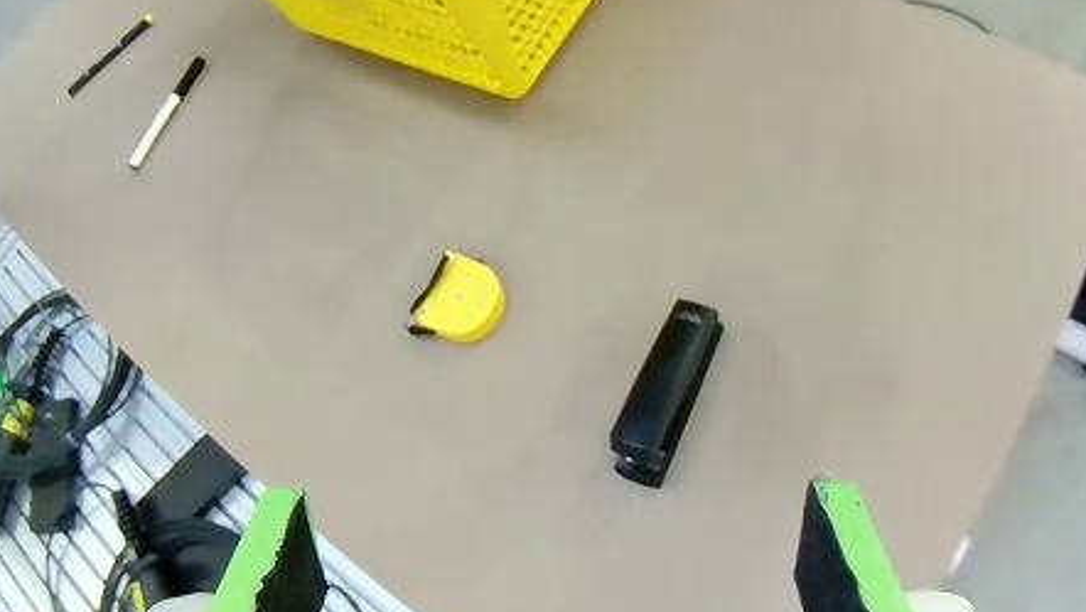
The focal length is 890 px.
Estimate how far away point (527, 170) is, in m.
0.70
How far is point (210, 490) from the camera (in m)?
0.78
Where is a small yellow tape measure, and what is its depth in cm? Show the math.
Position in the image: (460, 303)
Edges: (443, 338), (482, 261)
Span in pixels = sqrt((482 - 443)^2 + (338 - 261)^2) = 86 px
Real span: about 6.1 cm
Depth = focal length * real span / span in pixels = 890 * 6.1 / 86 = 63.1 cm
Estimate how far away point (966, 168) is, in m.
0.60
